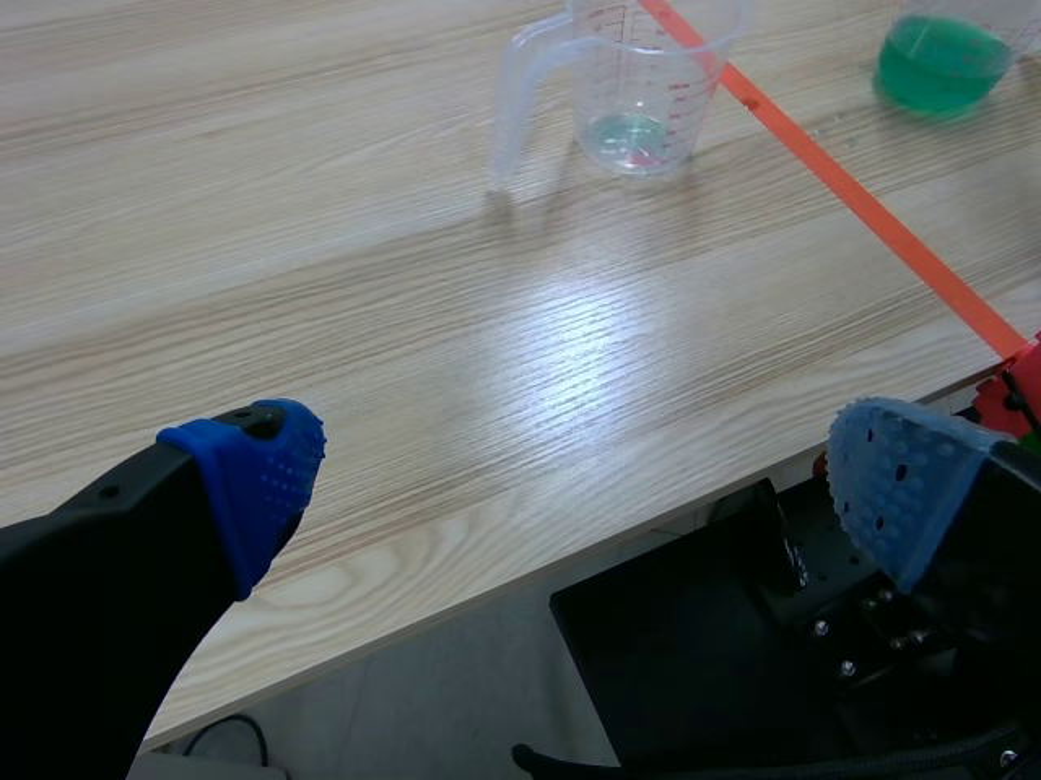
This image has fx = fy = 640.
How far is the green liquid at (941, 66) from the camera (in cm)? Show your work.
Real size ~ 7.2 cm
Endpoints: (884, 47), (995, 84)
Size in pixels = sqrt((995 - 884)**2 + (84 - 47)**2) = 117 px
Distance from the camera = focal length * real size / size in pixels = 640 * 7.2 / 117 = 39.4 cm
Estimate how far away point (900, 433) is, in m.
0.095
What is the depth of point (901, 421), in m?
0.095
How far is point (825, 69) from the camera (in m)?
0.448
